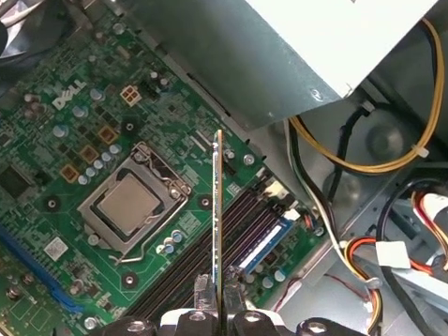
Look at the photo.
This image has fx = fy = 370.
Is the CPU socket too wide to grasp if the fingers open to 4cm? True or false?
true
If the robot picked up the green motherboard at (x=100, y=138) and carried it over to the CPU socket, would it move up or down in the image?
down
